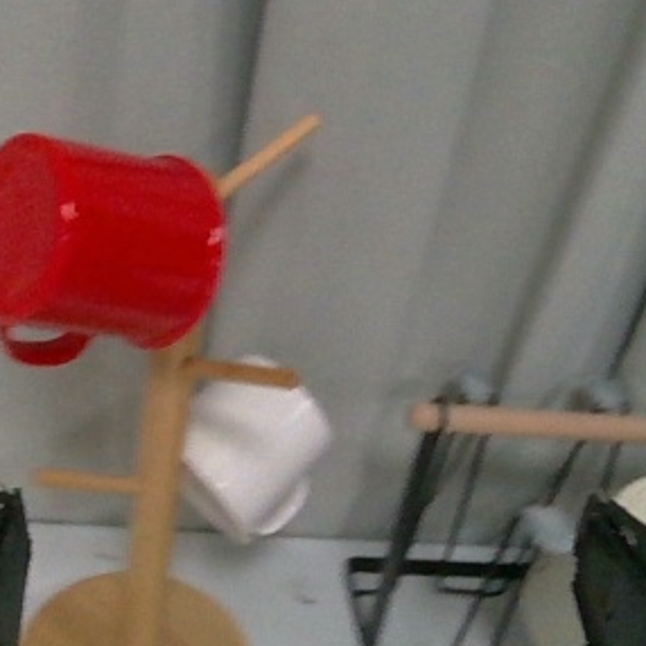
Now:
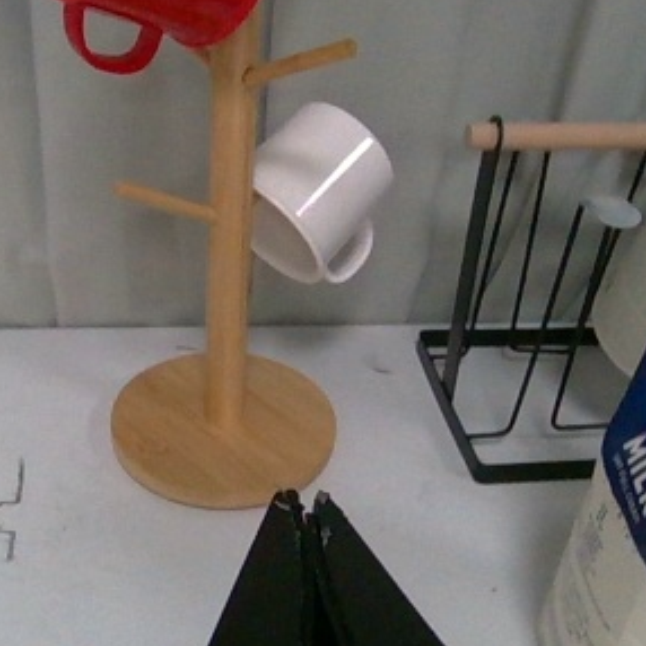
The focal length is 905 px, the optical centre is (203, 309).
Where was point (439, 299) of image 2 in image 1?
[374, 520]
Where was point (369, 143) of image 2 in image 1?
[307, 407]
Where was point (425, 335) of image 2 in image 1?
[355, 562]
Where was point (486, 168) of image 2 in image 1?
[427, 443]
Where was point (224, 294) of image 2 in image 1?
[144, 558]
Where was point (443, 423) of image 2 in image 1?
out of view
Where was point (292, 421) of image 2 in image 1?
out of view
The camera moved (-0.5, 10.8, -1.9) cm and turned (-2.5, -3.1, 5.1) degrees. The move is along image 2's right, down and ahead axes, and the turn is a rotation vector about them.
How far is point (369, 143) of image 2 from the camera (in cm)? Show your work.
Same point in image 1: (307, 407)
Lens distortion: small
With the camera's turn undone = (307, 407) rotated by (2.5, 3.1, -5.1) degrees = (363, 356)
Parallax in y = 356 - 143 = 213 px
Pixels from centre = 356 - 309 = 47 px
Depth = (focal length * move down - pixels from centre * move ahead) / parallax = (905 * 10.8 - 47 * (-1.9)) / 213 = (9774 - (-89.3)) / 213 = 9863.3 / 213 = 46.3 cm
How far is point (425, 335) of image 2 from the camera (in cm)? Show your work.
Same point in image 1: (355, 562)
Lens distortion: small
With the camera's turn undone = (355, 562) rotated by (2.5, 3.1, -5.1) degrees = (424, 506)
Parallax in y = 506 - 335 = 171 px
Pixels from centre = 506 - 309 = 197 px
Depth = (focal length * move down - pixels from centre * move ahead) / parallax = (905 * 10.8 - 197 * (-1.9)) / 171 = (9774 - (-374.3)) / 171 = 10148.3 / 171 = 59.3 cm
